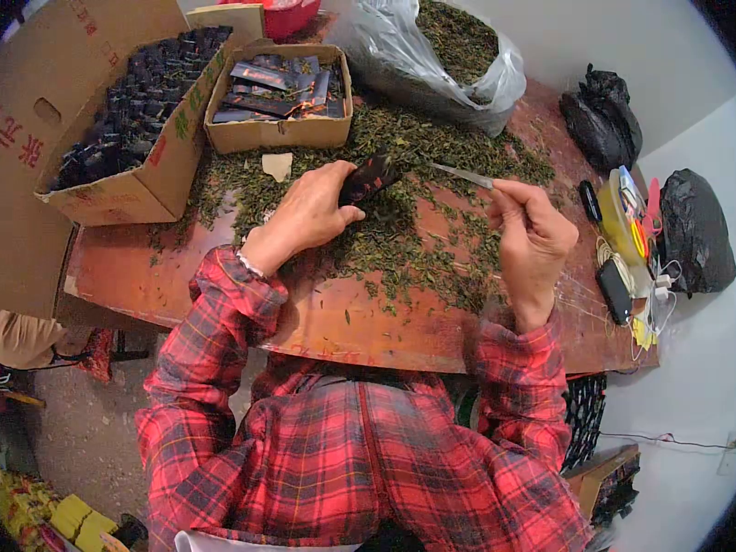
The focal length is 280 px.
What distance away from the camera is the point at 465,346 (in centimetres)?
39.8

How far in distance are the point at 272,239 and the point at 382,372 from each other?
29.5 centimetres

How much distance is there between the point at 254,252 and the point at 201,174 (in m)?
0.212

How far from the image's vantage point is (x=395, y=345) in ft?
1.233

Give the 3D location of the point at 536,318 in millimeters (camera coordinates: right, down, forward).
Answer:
(171, 42, 247)

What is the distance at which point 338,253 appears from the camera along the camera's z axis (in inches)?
15.09

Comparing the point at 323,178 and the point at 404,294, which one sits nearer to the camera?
the point at 323,178

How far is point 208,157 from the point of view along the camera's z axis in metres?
0.358

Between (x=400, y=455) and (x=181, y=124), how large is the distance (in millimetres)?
471

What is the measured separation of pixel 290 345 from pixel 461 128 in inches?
17.36

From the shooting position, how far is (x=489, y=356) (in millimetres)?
322

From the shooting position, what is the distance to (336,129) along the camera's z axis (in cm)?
36.4

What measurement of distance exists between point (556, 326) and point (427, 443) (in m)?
0.354

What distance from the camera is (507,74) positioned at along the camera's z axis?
352 millimetres

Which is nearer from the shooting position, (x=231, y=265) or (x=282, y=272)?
(x=231, y=265)

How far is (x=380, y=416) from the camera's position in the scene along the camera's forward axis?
12.26 inches

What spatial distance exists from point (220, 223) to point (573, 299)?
651 mm

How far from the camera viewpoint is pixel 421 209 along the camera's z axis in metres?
0.429

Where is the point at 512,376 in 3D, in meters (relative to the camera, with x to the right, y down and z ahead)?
(0.170, 0.116, 0.284)

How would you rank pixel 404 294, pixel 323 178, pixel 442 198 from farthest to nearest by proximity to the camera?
pixel 442 198 > pixel 404 294 > pixel 323 178

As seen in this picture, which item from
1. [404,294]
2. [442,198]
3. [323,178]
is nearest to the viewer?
[323,178]

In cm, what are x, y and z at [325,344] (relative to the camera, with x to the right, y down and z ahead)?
(-5.5, 9.0, 35.8)

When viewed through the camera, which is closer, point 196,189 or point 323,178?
point 323,178
